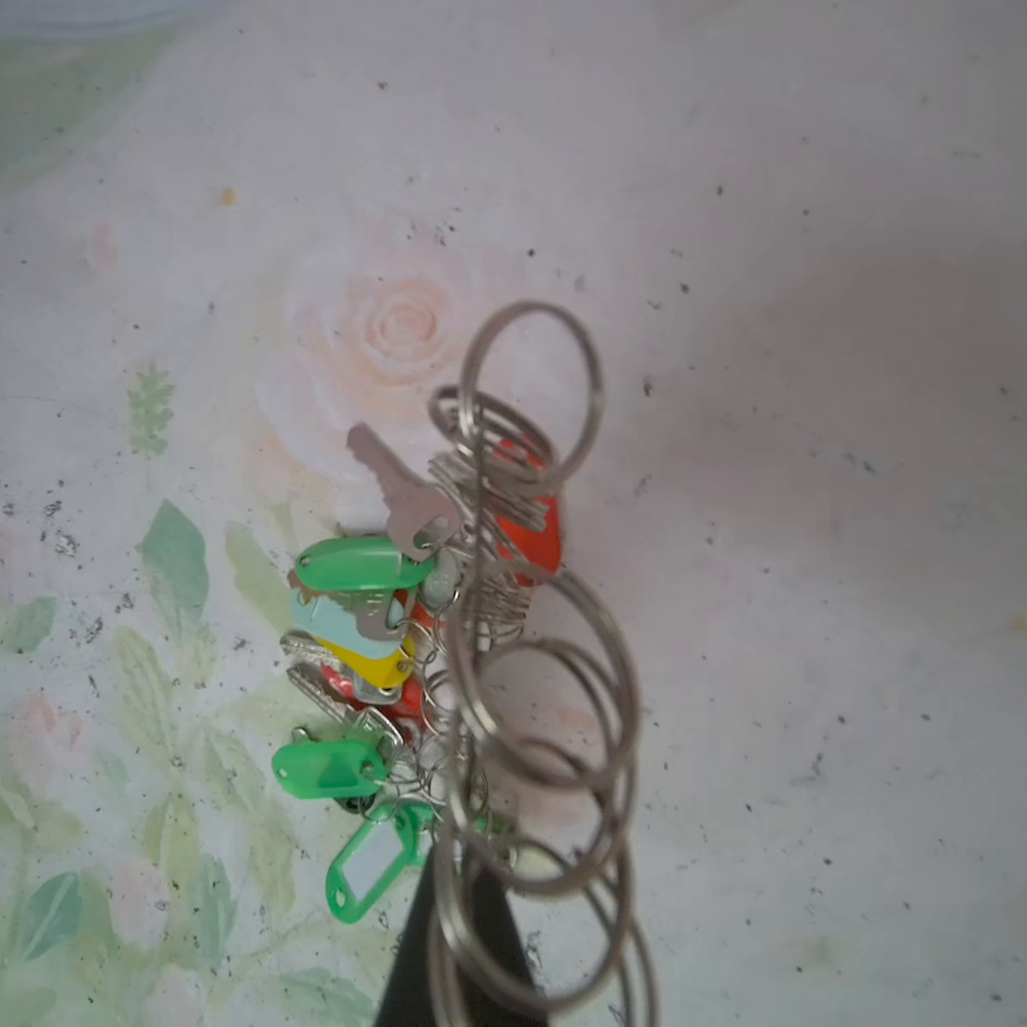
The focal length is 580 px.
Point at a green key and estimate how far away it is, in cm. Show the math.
Location: (340, 565)
Endpoints: (296, 566), (435, 560)
Apparent size = sqrt((435 - 296)**2 + (566 - 560)**2) = 139 px
Physical size ~ 5.0 cm
Distance = focal length * physical size / apparent size = 580 * 5.0 / 139 = 20.9 cm
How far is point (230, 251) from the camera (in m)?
0.223
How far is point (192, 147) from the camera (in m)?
0.224
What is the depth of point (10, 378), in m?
0.250
